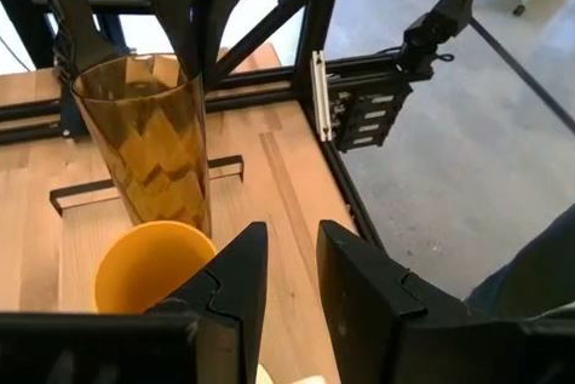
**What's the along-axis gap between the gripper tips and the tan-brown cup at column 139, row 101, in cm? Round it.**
15 cm forward.

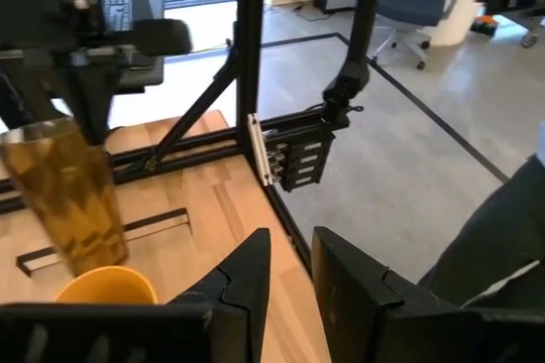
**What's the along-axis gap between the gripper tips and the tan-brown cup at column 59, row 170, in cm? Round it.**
18 cm forward.

